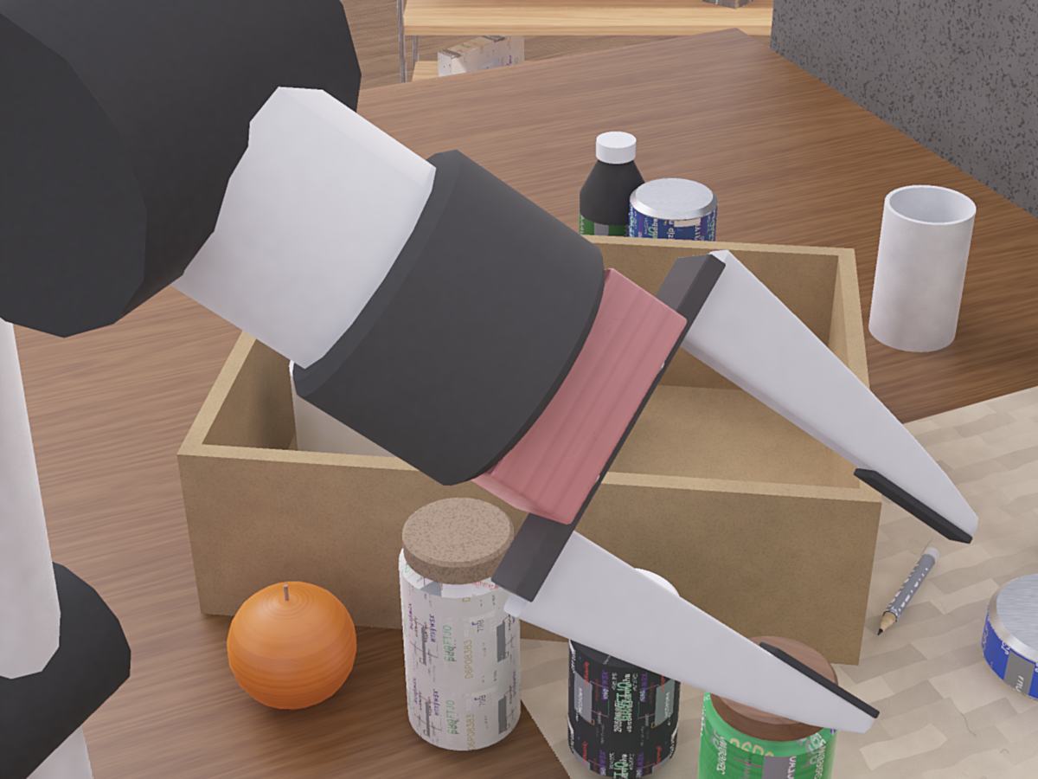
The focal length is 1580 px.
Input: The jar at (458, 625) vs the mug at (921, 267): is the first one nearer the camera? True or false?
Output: true
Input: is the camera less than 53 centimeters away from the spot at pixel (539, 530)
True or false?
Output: true
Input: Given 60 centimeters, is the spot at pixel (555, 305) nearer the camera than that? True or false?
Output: true
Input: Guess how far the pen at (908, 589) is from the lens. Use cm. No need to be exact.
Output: It's about 98 centimeters away.
